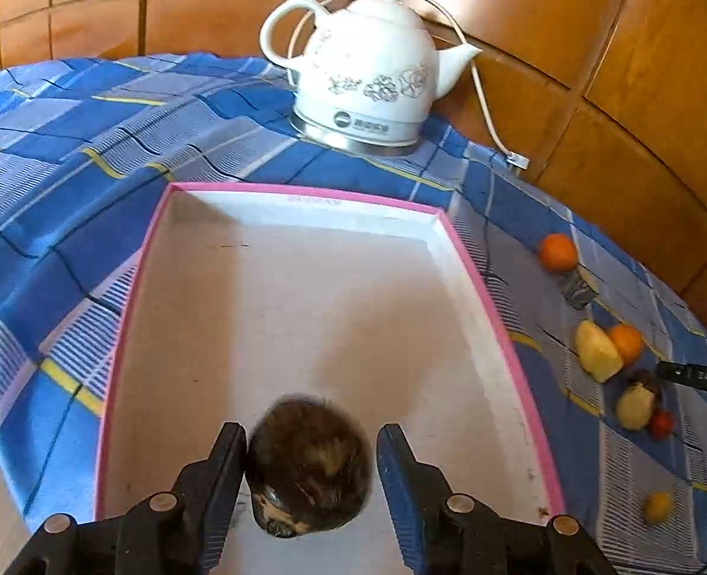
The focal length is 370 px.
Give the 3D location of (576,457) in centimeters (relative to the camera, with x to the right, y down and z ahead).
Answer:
(14.5, 9.9, 18.2)

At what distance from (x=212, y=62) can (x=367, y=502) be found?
66.4cm

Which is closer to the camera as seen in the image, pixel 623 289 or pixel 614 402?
pixel 614 402

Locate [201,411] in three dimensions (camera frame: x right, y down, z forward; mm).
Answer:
(-66, 53, 143)

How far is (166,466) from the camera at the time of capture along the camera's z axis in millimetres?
121

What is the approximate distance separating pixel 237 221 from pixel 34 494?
201mm

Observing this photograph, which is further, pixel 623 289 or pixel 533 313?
pixel 623 289

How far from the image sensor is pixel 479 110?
0.477m

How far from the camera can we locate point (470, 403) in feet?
0.605

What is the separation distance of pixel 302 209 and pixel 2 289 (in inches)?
8.11

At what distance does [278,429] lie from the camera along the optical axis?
0.102 m

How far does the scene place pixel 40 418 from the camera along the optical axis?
0.117m

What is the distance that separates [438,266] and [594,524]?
8.01 inches

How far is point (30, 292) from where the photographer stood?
0.444ft

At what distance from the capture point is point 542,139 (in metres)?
0.467

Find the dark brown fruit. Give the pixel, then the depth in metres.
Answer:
(309,471), 0.096 metres

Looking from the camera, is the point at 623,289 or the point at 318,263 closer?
the point at 318,263

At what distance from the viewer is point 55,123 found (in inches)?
12.20
